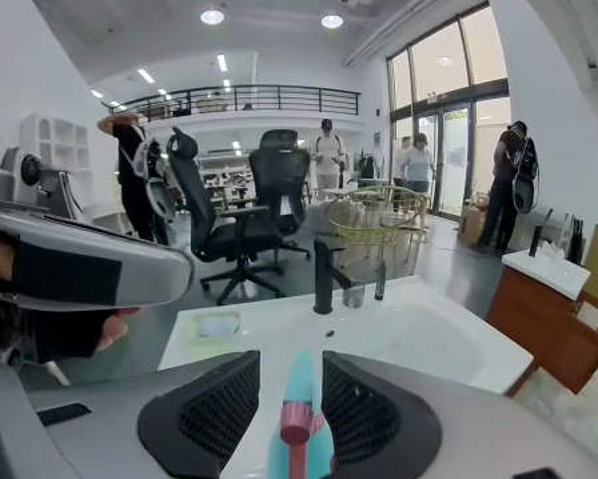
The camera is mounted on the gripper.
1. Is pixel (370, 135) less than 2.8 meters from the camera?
No.
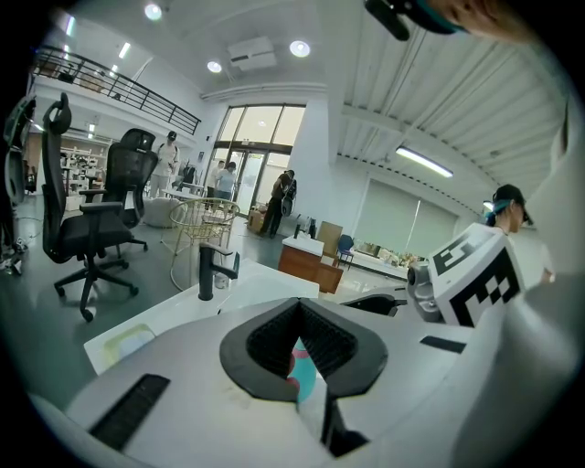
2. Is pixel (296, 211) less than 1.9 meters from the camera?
No.
